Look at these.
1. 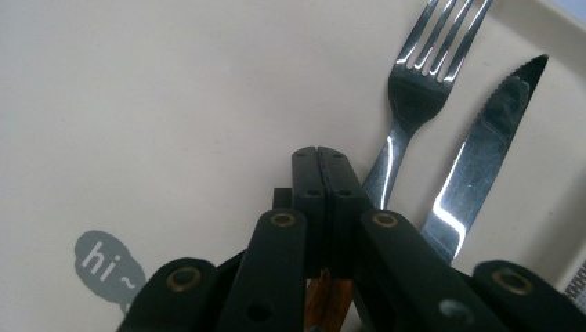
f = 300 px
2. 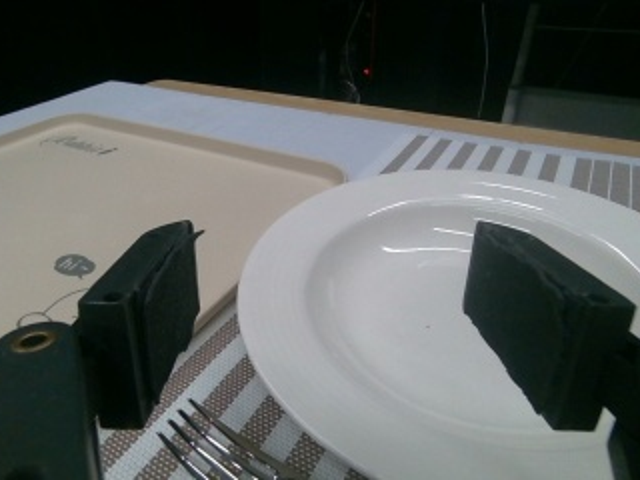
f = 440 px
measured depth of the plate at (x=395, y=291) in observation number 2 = 22.7 centimeters
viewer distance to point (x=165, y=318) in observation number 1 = 4.5 centimeters
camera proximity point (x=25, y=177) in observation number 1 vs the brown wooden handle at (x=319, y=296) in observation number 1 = the brown wooden handle at (x=319, y=296) in observation number 1
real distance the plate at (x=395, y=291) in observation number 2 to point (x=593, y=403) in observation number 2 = 15.2 centimeters
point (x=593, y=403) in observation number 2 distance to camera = 7.5 centimeters
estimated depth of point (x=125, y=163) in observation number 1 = 11.5 centimeters
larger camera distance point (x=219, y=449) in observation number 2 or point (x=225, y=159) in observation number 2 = point (x=225, y=159) in observation number 2
